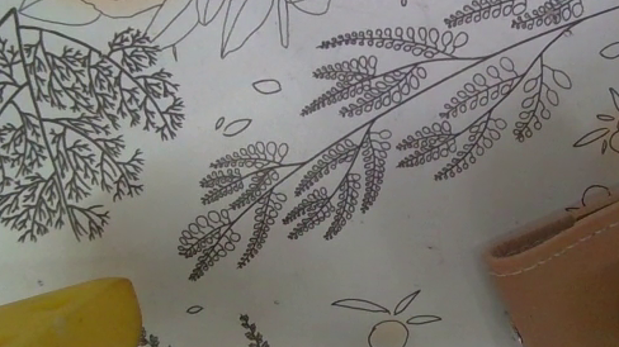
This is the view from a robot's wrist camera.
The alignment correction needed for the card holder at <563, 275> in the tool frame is 3.4 cm to the right and 0.5 cm up.
